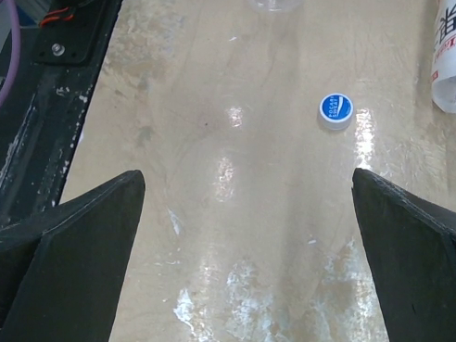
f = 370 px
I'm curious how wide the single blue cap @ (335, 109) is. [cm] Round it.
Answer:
3 cm
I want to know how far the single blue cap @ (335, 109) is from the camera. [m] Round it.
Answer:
0.32 m
